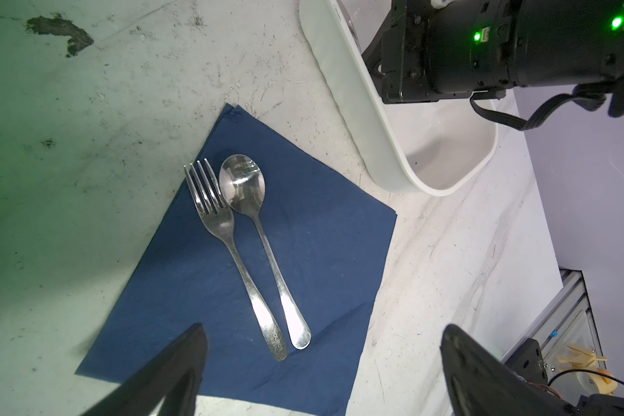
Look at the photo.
Input: Would you say the silver fork at <216, 214> is to the left of my fingertips? Write 1 for yes and 0 for no.
Output: 1
Input: In relation to the white tray at <426, 145>, is the navy paper napkin at <327, 224> right or left in the image?
Output: left
Input: The silver fork at <216, 214> is staying where it is; to get the white tray at <426, 145> there, must it go farther from the camera or closer to it?
Output: closer
Input: The spoon at <241, 176> is the destination. Which way should the white tray at <426, 145> be pushed: left or right?
Output: left
